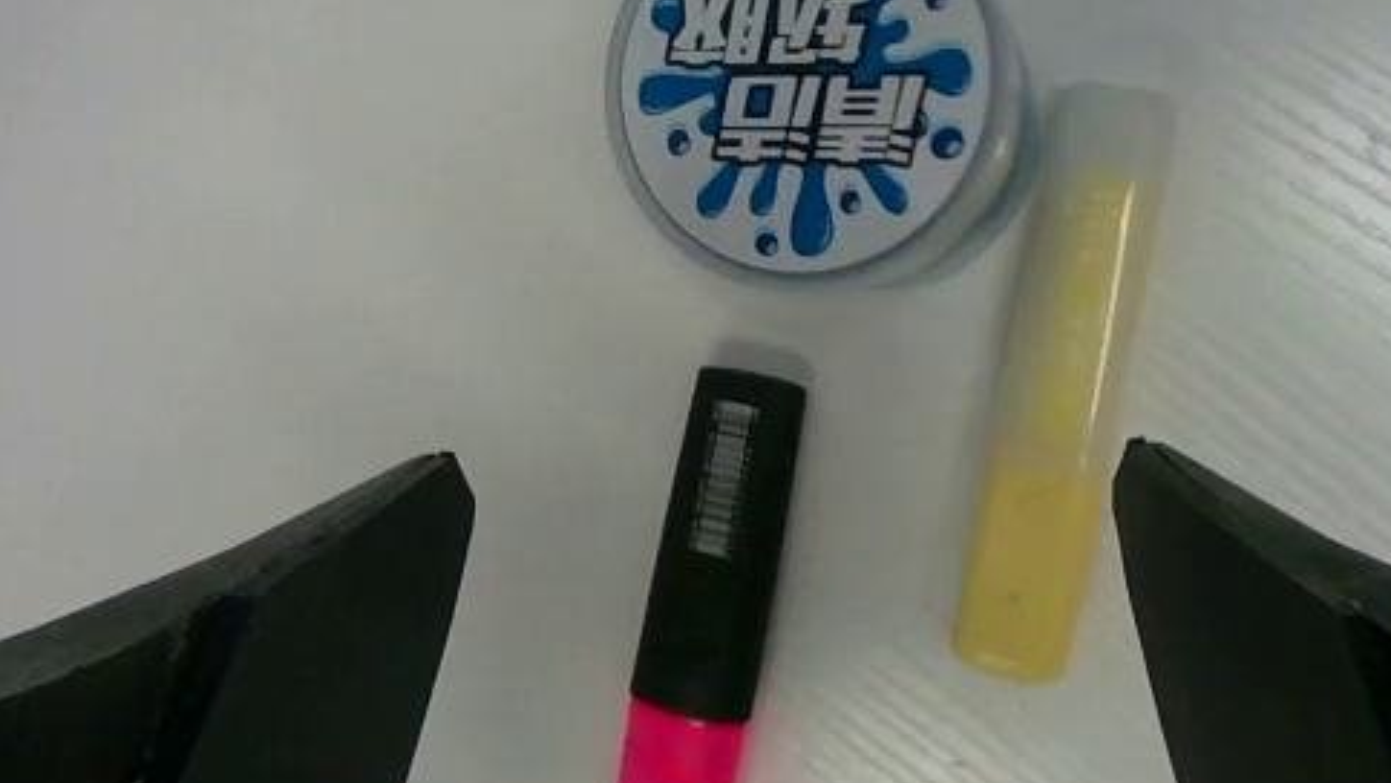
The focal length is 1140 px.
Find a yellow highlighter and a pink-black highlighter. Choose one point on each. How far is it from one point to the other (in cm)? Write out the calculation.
Yellow highlighter: at (1061, 392), depth ≈ 21.8 cm
Pink-black highlighter: at (709, 608), depth ≈ 23.7 cm
Offset across the image ≈ 8.3 cm
Depth offset = 23.7 − 21.8 = 1.9 cm
Distance = √(offset across the image² + depth offset²) = √(8.3² + 1.9²) = 8.5 cm
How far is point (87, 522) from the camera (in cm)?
29.0
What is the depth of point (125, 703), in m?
0.078
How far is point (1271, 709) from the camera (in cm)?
10.0
